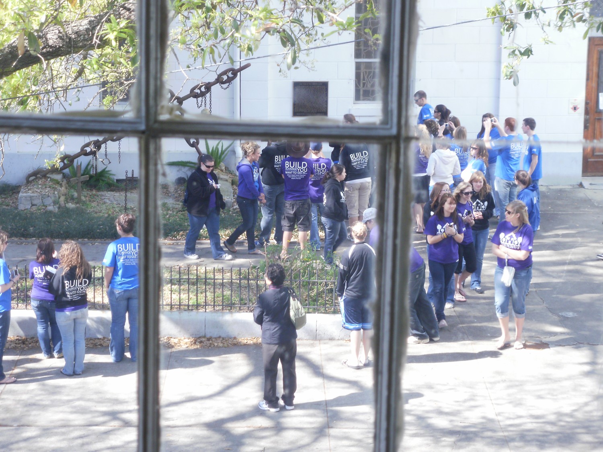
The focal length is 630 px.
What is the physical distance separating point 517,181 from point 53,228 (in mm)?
5606

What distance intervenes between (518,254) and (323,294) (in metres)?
1.70

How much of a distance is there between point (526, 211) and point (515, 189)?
1456 millimetres

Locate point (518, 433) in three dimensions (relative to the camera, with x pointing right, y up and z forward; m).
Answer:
(1.32, -1.26, 3.84)

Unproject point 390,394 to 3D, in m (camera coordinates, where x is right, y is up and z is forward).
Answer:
(0.15, -0.27, 1.03)

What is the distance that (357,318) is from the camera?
182 inches

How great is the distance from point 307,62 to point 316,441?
21.6ft

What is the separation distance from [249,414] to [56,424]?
47.2 inches

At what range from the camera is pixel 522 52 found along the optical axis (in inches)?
114

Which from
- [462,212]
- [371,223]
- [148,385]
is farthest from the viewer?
[462,212]

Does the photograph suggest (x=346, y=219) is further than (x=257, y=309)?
Yes

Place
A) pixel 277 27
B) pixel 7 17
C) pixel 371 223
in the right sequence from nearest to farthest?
pixel 7 17, pixel 277 27, pixel 371 223

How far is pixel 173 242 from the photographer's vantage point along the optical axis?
7.78 metres

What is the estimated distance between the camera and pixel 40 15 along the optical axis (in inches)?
131

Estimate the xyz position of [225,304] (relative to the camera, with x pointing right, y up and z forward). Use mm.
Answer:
(-643, -669, 5367)

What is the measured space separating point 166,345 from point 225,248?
2.36 meters

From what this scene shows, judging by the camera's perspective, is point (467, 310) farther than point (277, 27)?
Yes

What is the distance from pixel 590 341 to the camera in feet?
16.8

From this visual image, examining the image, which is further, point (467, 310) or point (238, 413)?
point (467, 310)

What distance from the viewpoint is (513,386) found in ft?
14.4

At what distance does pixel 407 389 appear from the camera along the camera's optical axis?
14.5 feet

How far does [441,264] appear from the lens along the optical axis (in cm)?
520

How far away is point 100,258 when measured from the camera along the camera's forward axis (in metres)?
6.96
